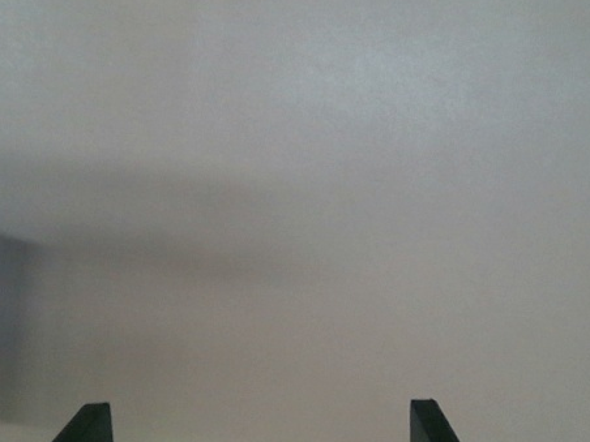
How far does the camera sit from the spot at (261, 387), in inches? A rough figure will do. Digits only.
27
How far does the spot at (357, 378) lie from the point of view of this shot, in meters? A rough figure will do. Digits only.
0.69
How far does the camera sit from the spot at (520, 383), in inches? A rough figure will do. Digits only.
27
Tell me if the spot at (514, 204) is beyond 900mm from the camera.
No.
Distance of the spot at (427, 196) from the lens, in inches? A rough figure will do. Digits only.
25
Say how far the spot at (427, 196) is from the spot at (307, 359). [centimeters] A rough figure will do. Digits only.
27
